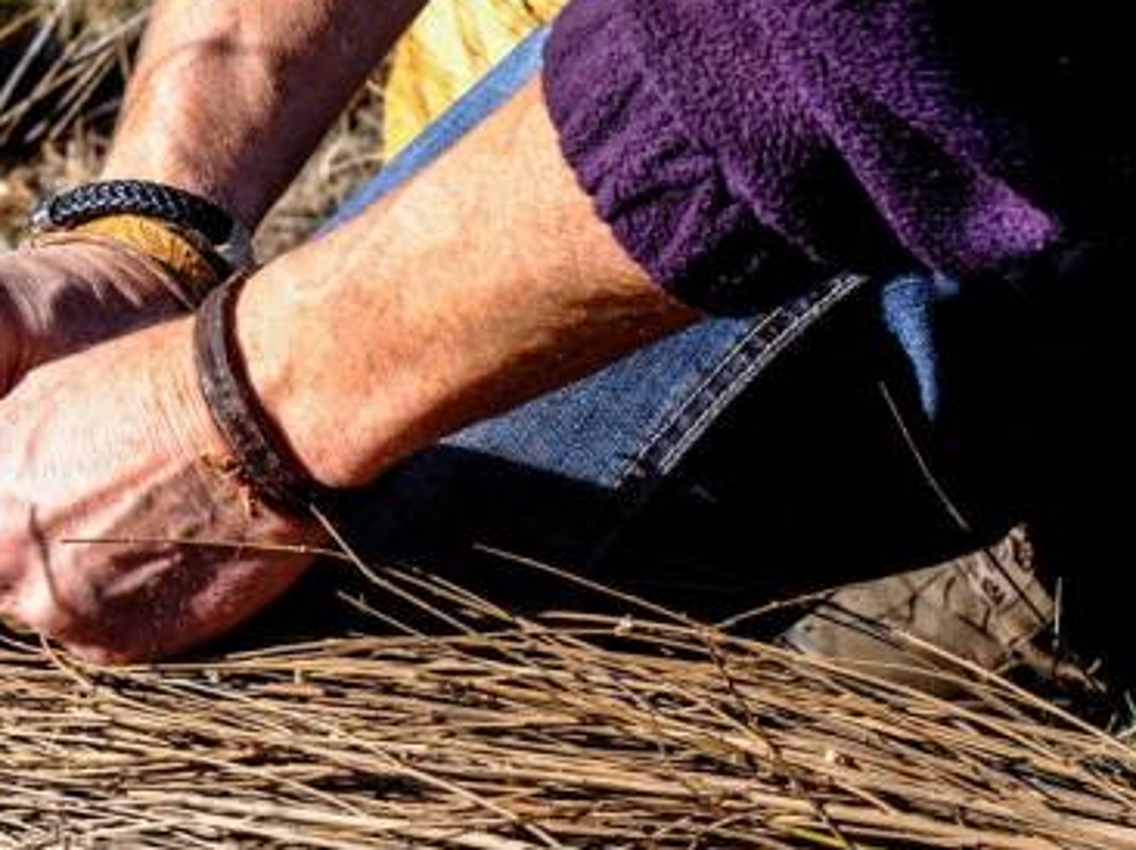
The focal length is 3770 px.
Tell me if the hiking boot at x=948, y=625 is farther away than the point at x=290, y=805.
Yes
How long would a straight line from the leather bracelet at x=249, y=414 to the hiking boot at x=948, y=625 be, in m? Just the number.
0.411
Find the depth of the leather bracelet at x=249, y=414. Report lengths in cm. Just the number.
114.1
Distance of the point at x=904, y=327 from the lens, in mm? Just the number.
1310
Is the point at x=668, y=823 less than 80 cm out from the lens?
No
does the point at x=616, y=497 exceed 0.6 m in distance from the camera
Yes
